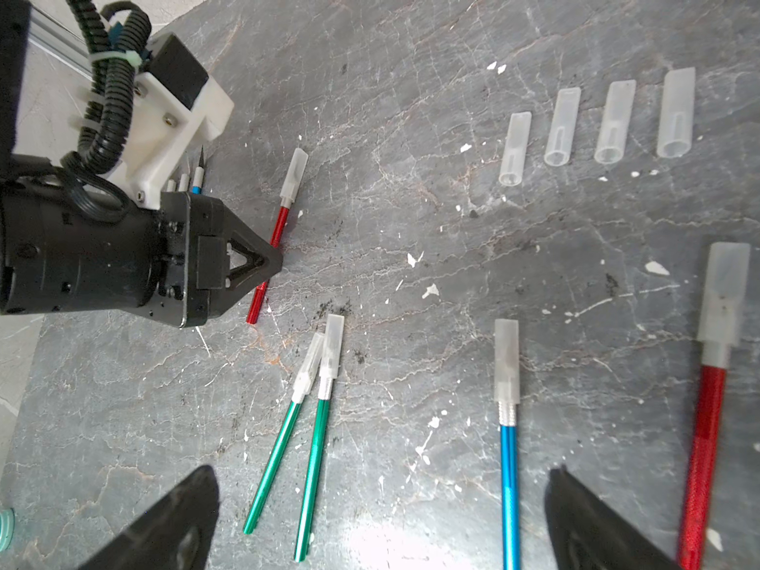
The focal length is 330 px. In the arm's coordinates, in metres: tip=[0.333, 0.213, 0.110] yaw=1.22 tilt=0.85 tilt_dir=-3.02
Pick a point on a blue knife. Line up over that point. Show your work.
Blue knife: at (510, 458)
Spot straight below the gripper: (471, 439)
Gap right in the picture ≈ 0.020 m
Gap up in the picture ≈ -0.006 m
Picture right, in the arm's axes = (cos(yaw), sin(yaw)) = (cos(1.22), sin(1.22)) = (0.344, 0.939)
Picture up, in the arm's axes = (-sin(yaw), cos(yaw)) = (-0.939, 0.344)
Move = gap right × picture right + gap up × picture up = 0.020 × (0.344, 0.939) + (-0.006) × (-0.939, 0.344) = (0.013, 0.017) m
Target = tip + move = (0.333, 0.213) + (0.013, 0.017) = (0.346, 0.230) m
Distance to move = √(0.013² + 0.017²) = 0.021 m
Lined up before the move (within 0.02 m)? 0.021 ≥ 0.02, so no
